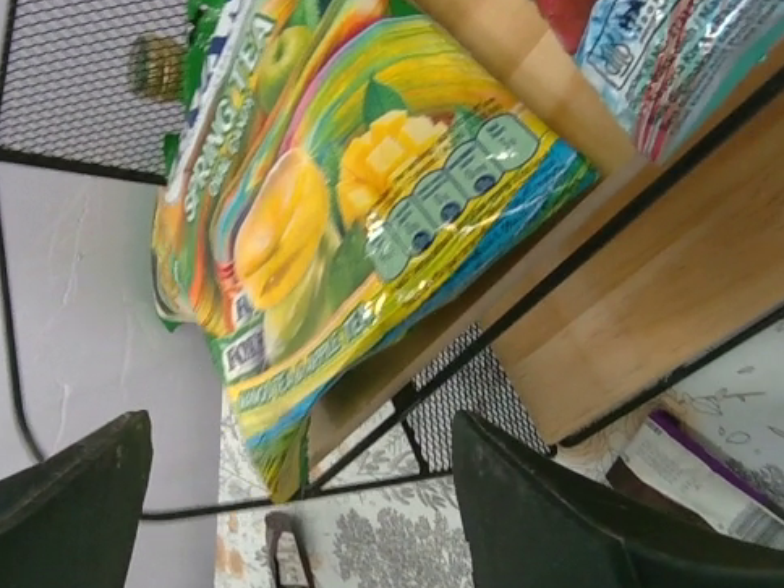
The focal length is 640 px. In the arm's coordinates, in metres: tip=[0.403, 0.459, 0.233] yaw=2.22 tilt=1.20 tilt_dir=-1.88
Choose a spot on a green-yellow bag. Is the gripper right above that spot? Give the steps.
Green-yellow bag: pixel (353, 193)
Spot straight below the gripper: (712, 391)
Offset right in the picture ≈ 0.007 m, ignoring height (the point only appears left of the landing spot because of the viewpoint)
Offset up in the picture ≈ 0.055 m
Picture right, in the arm's axes = (cos(yaw), sin(yaw)) = (cos(2.22), sin(2.22)) = (-0.605, 0.797)
Picture up, in the arm's axes = (-sin(yaw), cos(yaw)) = (-0.797, -0.605)
Move = offset right × picture right + offset up × picture up = 0.007 × (-0.605, 0.797) + 0.055 × (-0.797, -0.605) = (-0.048, -0.028) m
Target = tip + move = (0.403, 0.459) + (-0.048, -0.028) = (0.355, 0.431) m
Length of the move = √((-0.048)² + (-0.028)²) = 0.056 m
Lined up (within 0.02 m)? 0.056 ≥ 0.02, so no
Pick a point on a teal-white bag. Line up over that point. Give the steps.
Teal-white bag: pixel (669, 17)
Spot straight below the gripper: (712, 391)
Offset right in the picture ≈ 0.077 m, ignoring height (the point only appears left of the landing spot because of the viewpoint)
Offset up in the picture ≈ 0.068 m
Picture right, in the arm's axes = (cos(yaw), sin(yaw)) = (cos(2.22), sin(2.22)) = (-0.605, 0.797)
Picture up, in the arm's axes = (-sin(yaw), cos(yaw)) = (-0.797, -0.605)
Move = offset right × picture right + offset up × picture up = 0.077 × (-0.605, 0.797) + 0.068 × (-0.797, -0.605) = (-0.101, 0.020) m
Target = tip + move = (0.403, 0.459) + (-0.101, 0.020) = (0.302, 0.479) m
Length of the move = √((-0.101)² + 0.020²) = 0.103 m
Lined up before moving (within 0.02 m)? 0.103 ≥ 0.02, so no
